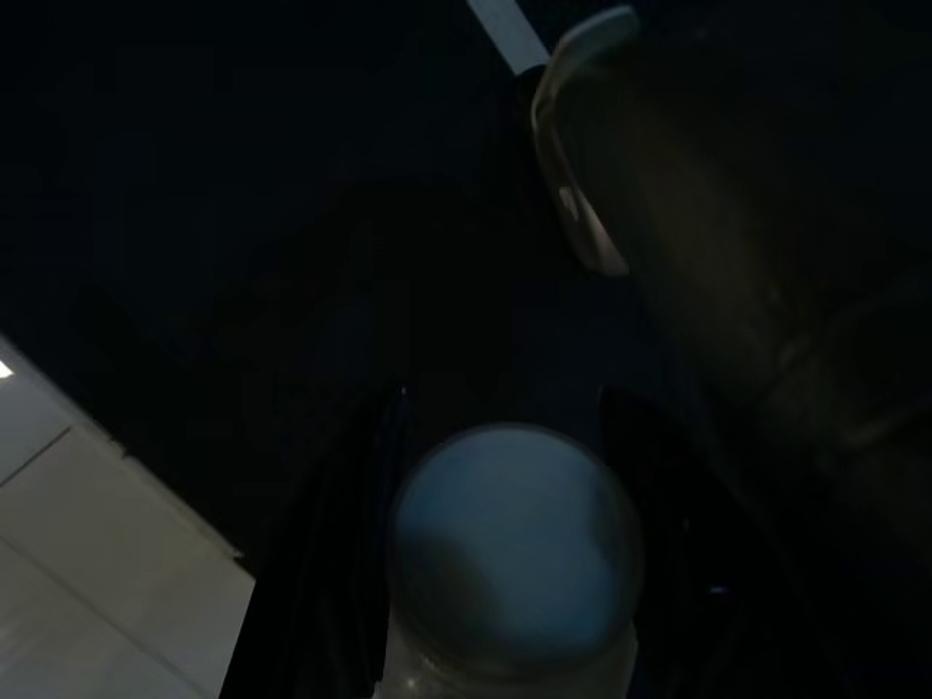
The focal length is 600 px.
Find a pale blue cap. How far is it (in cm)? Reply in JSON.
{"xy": [514, 546], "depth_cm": 8.4}
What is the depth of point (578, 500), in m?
0.087
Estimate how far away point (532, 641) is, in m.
0.077
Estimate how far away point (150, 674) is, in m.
0.865
